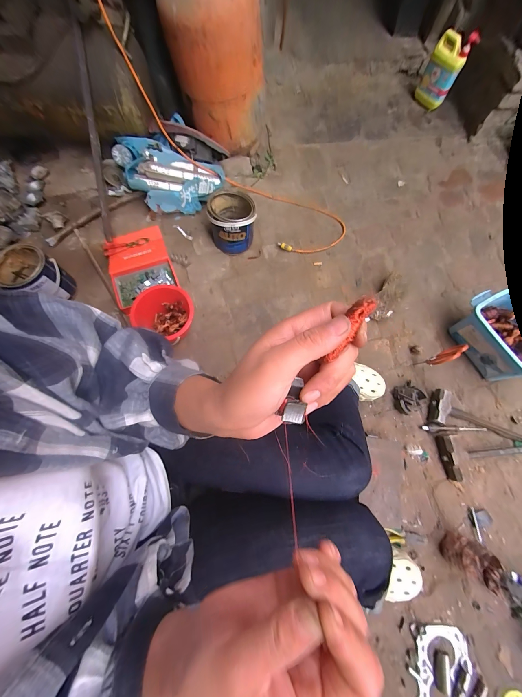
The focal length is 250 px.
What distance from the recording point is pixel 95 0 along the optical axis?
0.746 m

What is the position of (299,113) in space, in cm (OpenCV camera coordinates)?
(17.3, -104.3, 111.6)

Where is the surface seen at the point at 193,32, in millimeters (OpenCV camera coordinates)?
(-192, -892, 711)

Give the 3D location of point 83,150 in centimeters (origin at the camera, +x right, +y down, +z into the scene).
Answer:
(-71.7, -80.1, 101.6)

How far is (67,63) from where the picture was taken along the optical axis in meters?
0.787

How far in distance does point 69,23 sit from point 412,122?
1.305m

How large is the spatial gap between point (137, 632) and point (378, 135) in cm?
159.4

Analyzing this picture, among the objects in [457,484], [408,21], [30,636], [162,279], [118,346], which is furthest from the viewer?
[408,21]

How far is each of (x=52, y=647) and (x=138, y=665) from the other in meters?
0.069

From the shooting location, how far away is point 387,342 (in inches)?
33.39

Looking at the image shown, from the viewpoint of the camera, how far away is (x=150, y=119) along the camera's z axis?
0.894 meters

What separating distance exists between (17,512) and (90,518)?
6.5 cm

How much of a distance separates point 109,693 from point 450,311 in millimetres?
1116

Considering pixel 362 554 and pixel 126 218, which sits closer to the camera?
pixel 362 554

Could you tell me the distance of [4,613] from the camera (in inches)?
6.46

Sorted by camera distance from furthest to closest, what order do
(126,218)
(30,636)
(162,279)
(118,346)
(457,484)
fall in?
(126,218)
(162,279)
(457,484)
(118,346)
(30,636)

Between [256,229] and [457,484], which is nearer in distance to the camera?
[457,484]

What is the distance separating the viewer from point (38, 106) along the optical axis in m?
0.826

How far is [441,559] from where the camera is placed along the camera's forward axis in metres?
0.654

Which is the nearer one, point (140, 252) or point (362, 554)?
point (362, 554)

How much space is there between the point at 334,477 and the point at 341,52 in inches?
73.78

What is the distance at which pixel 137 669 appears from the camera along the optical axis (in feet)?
0.622

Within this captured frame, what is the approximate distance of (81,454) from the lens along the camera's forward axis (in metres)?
0.222
